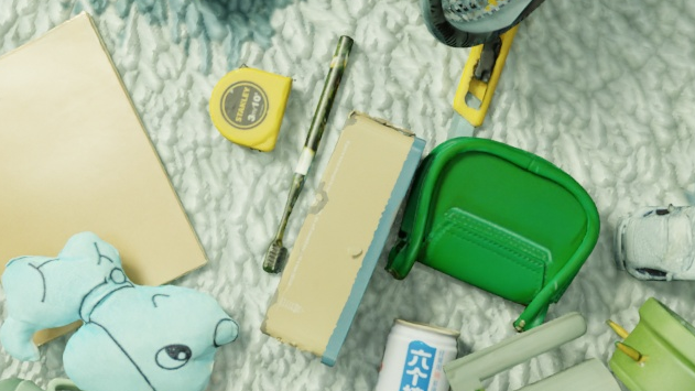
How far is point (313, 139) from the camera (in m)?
0.742
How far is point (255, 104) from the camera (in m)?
0.731
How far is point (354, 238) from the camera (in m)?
0.680
